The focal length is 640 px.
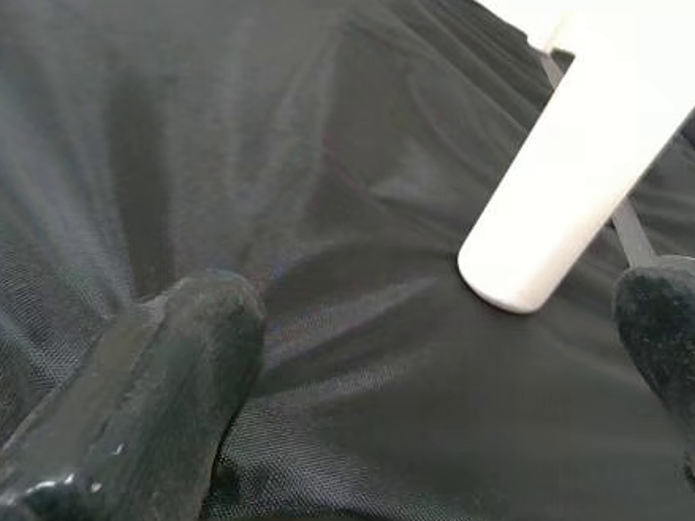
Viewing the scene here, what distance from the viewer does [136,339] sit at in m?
0.074

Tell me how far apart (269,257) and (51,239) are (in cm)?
4.1

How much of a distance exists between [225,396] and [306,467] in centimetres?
2.6

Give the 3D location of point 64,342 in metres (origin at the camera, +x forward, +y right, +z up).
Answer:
(0.104, -0.045, -0.013)

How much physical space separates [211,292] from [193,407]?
20mm

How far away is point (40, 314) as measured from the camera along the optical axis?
106mm

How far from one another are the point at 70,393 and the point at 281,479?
0.137 feet

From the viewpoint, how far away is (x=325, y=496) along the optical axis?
3.96 inches

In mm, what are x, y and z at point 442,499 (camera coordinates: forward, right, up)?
(108, 16, -40)

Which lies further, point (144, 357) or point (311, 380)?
point (311, 380)

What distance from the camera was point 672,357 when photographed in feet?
0.279

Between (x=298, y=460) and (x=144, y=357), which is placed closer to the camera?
(x=144, y=357)

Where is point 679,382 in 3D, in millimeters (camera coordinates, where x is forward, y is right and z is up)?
(84, 45, -16)

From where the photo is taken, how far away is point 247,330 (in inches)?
3.60

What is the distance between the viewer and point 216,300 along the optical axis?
87 millimetres

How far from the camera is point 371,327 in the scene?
0.437 feet

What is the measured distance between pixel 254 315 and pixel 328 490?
3.0cm

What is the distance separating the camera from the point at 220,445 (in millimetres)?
99

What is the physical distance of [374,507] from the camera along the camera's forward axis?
10.2 centimetres

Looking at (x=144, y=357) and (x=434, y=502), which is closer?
(x=144, y=357)

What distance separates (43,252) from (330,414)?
5.7cm
